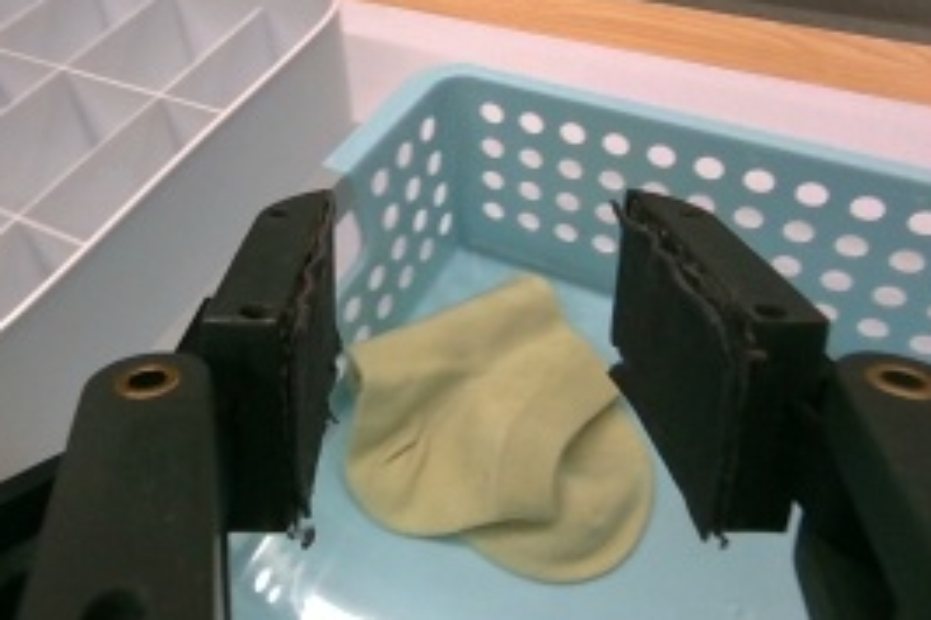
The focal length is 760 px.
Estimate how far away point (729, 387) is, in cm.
7.2
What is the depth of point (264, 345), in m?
0.07
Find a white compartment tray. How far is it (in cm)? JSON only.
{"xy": [57, 78], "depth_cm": 34.7}
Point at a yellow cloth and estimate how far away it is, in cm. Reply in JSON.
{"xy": [495, 457], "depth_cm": 23.0}
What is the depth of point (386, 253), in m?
0.26
